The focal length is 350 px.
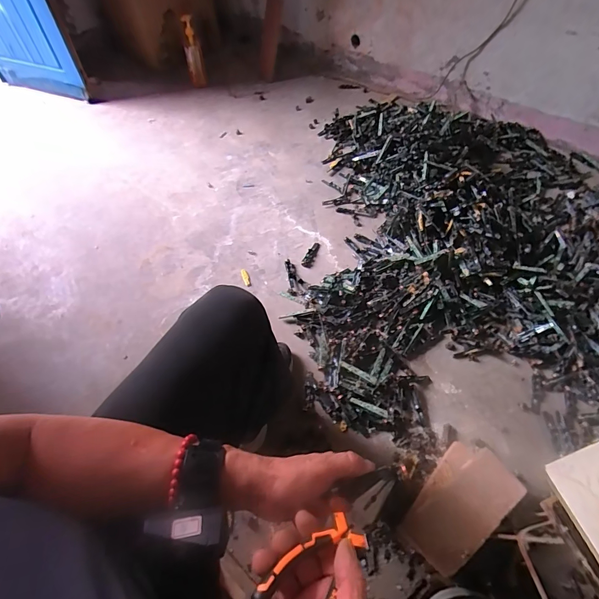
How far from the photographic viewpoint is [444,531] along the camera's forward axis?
0.62 metres

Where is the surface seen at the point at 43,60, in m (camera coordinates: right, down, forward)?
(-1.000, -0.938, 1.383)

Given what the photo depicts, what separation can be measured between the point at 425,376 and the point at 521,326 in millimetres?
299

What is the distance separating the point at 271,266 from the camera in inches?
40.74

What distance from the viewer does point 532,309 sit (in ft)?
2.90

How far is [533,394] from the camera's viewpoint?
2.693 feet

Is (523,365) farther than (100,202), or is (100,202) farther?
(100,202)

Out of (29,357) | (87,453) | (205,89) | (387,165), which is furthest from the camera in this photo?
(205,89)

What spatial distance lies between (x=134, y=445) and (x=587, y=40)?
4.863 feet

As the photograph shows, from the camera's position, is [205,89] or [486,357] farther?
[205,89]

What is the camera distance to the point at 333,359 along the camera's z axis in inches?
33.71

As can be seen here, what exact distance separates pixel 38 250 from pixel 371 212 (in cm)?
100.6

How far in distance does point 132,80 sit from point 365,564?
1.92 m

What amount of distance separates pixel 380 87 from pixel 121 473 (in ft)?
5.19

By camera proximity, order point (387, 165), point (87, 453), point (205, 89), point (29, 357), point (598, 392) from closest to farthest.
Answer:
point (87, 453)
point (598, 392)
point (29, 357)
point (387, 165)
point (205, 89)

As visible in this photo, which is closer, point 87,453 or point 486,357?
point 87,453

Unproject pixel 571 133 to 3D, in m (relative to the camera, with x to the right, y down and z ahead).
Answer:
(0.965, -0.588, 1.160)

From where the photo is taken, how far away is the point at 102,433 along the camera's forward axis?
34.0 centimetres

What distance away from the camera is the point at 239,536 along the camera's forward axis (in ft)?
2.29

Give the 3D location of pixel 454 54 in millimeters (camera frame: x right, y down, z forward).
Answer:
(549, -869, 1172)

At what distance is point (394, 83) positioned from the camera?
1.36 metres

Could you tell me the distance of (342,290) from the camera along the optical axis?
3.091ft

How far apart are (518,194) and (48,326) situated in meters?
1.44
